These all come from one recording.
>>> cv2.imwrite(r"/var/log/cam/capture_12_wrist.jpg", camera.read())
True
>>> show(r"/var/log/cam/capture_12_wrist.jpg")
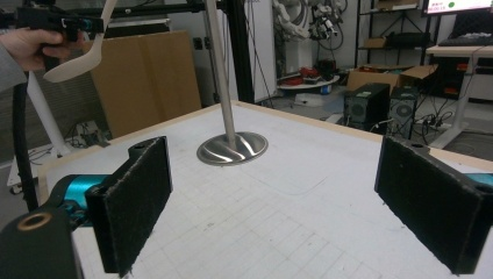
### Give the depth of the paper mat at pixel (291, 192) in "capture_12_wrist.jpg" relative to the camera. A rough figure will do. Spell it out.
thirty-seven centimetres

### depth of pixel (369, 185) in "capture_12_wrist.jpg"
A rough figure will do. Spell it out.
thirty-seven centimetres

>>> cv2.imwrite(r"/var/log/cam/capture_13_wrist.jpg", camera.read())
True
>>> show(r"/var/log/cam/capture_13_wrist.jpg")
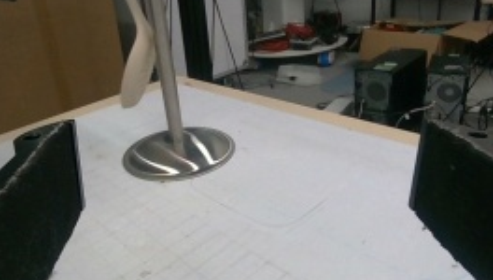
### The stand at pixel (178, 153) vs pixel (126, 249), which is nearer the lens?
pixel (126, 249)

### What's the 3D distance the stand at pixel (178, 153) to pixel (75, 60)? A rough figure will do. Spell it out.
one hundred ninety-three centimetres

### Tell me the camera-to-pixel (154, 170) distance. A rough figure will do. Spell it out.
forty-nine centimetres

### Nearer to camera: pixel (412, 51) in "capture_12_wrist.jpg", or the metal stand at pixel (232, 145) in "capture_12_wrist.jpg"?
the metal stand at pixel (232, 145) in "capture_12_wrist.jpg"

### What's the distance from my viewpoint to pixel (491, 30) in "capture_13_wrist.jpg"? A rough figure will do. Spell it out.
two hundred forty centimetres

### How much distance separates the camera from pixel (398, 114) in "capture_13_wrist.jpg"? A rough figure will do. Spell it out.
one hundred eighty-one centimetres

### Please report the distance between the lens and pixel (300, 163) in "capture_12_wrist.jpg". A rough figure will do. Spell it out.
forty-four centimetres

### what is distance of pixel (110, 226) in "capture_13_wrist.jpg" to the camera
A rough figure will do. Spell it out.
forty centimetres

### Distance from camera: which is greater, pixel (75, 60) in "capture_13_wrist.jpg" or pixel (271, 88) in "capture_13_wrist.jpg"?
pixel (271, 88) in "capture_13_wrist.jpg"

